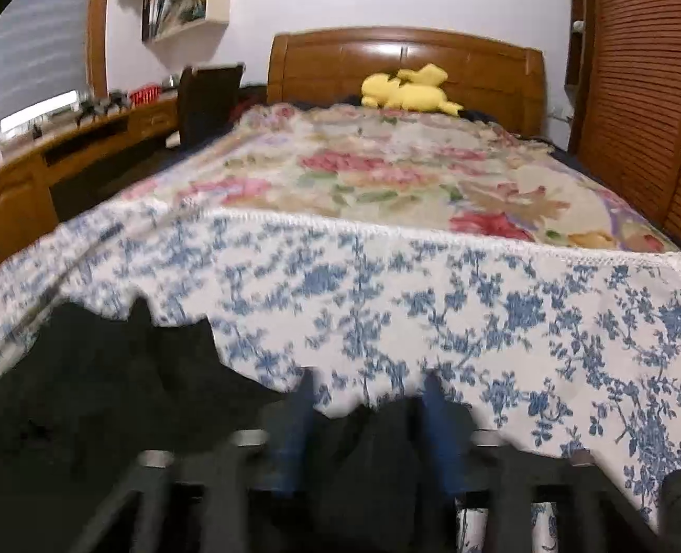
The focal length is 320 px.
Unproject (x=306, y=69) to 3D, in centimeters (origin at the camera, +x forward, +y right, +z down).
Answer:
(139.7, -19.0, -102.3)

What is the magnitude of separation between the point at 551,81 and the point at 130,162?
2025 mm

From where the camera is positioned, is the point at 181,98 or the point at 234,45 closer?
the point at 181,98

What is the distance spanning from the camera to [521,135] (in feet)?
4.21

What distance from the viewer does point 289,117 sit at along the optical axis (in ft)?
4.07

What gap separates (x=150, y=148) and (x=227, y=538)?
5.614ft

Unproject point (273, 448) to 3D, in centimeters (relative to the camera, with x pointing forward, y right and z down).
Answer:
(7.2, -1.7, 4.2)

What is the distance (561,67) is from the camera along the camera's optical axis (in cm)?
109.9

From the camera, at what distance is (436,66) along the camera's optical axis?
1.26 m

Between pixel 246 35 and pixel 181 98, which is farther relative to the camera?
pixel 246 35

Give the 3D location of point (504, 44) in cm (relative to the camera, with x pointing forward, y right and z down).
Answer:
(113.4, 74.5, -113.0)

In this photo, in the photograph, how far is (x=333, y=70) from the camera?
137.1 cm

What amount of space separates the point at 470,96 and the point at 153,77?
71.51 inches

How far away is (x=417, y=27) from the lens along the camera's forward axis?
1206 millimetres

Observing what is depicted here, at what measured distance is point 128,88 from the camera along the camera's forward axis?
1.38 m

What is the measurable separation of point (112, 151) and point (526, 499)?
1.60 m

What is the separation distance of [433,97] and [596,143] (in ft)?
2.32

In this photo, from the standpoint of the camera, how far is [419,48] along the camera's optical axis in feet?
4.09

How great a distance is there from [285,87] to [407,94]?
24.44 inches

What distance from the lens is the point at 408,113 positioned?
1250 millimetres
